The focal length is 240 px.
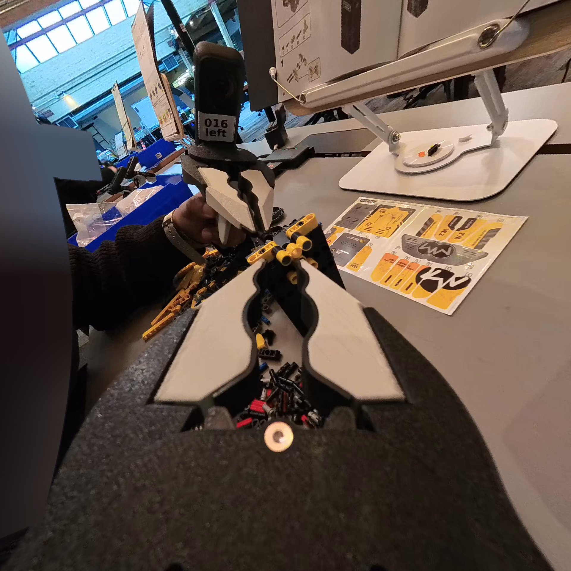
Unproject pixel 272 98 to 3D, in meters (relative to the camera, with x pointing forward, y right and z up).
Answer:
(0.361, -0.020, 0.282)

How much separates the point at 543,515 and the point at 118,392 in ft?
0.635

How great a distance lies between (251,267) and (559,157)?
0.350 m

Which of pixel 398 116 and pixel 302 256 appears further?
pixel 398 116

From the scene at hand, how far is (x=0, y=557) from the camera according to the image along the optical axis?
17.6cm

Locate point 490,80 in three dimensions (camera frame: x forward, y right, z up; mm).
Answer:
(232, 199, 198)

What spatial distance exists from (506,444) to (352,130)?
613mm

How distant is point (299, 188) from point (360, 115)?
0.163m

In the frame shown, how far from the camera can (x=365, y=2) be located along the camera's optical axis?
20.9 cm

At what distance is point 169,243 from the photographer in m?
0.359

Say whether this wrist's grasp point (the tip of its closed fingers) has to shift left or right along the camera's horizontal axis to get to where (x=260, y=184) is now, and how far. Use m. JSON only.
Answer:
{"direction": "left", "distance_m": 0.024}

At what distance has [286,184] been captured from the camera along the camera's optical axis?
50.9 cm

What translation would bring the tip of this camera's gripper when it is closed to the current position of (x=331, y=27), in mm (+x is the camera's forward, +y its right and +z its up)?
(88, 46, 244)

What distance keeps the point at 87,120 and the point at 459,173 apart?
23.251 feet

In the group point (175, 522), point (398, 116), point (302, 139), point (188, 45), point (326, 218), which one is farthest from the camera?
point (188, 45)

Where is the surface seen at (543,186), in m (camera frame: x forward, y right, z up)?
(0.235, 0.253, 0.097)

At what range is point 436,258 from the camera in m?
0.233

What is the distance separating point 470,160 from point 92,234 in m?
0.777

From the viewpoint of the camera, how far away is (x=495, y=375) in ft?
0.513

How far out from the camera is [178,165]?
4.918 feet

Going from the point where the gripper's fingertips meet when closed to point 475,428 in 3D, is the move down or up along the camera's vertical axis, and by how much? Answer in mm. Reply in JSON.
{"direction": "down", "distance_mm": 49}

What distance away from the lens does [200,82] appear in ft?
0.725

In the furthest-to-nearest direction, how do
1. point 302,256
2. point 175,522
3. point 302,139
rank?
point 302,139
point 302,256
point 175,522

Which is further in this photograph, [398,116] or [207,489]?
[398,116]

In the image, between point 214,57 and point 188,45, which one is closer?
point 214,57

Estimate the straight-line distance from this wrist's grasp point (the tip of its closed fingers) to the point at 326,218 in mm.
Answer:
233

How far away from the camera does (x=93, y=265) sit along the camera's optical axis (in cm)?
36.0
